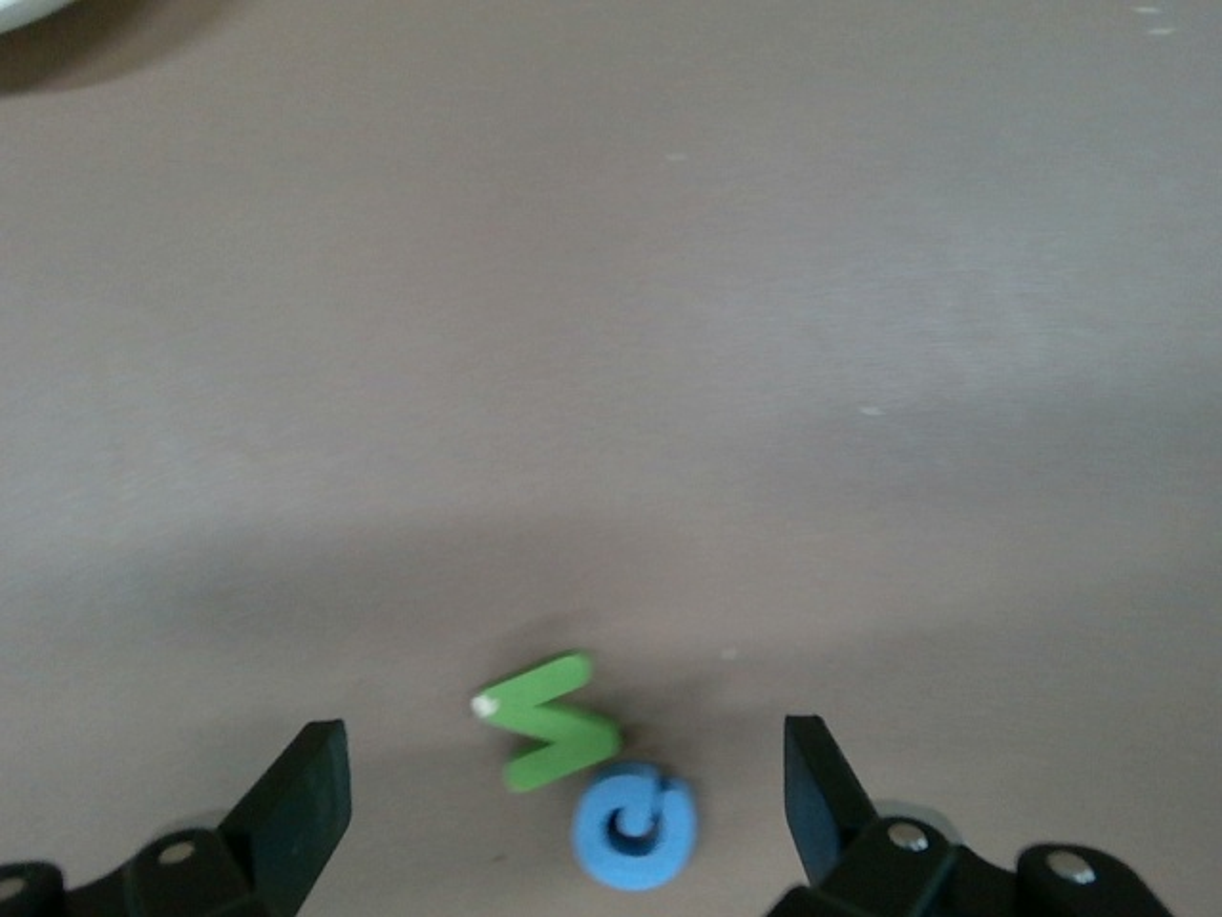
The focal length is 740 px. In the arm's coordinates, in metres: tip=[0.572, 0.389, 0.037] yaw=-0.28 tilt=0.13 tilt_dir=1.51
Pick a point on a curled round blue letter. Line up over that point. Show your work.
Curled round blue letter: at (634, 822)
Going straight down, the gripper lands at: (577, 687)
Error right in the picture ≈ 0.016 m
Error up in the picture ≈ -0.036 m
Picture right, in the arm's axes = (cos(yaw), sin(yaw)) = (cos(-0.28), sin(-0.28)) = (0.961, -0.276)
Picture up, in the arm's axes = (-sin(yaw), cos(yaw)) = (0.276, 0.961)
Move = error right × picture right + error up × picture up = 0.016 × (0.961, -0.276) + (-0.036) × (0.276, 0.961) = (0.005, -0.039) m
Target = tip + move = (0.572, 0.389) + (0.005, -0.039) = (0.577, 0.350) m
Length of the move = √(0.005² + (-0.039)²) = 0.039 m
Lined up before moving (within 0.02 m)? 0.039 ≥ 0.02, so no
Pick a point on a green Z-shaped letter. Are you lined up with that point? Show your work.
Green Z-shaped letter: at (579, 740)
Going straight down, the gripper lands at: (577, 687)
Error right in the picture ≈ 0.001 m
Error up in the picture ≈ -0.014 m
Picture right, in the arm's axes = (cos(yaw), sin(yaw)) = (cos(-0.28), sin(-0.28)) = (0.961, -0.276)
Picture up, in the arm's axes = (-sin(yaw), cos(yaw)) = (0.276, 0.961)
Move = error right × picture right + error up × picture up = 0.001 × (0.961, -0.276) + (-0.014) × (0.276, 0.961) = (-0.003, -0.014) m
Target = tip + move = (0.572, 0.389) + (-0.003, -0.014) = (0.569, 0.375) m
Length of the move = √((-0.003)² + (-0.014)²) = 0.014 m
Lined up (within 0.02 m)? 0.014 < 0.02, so yes
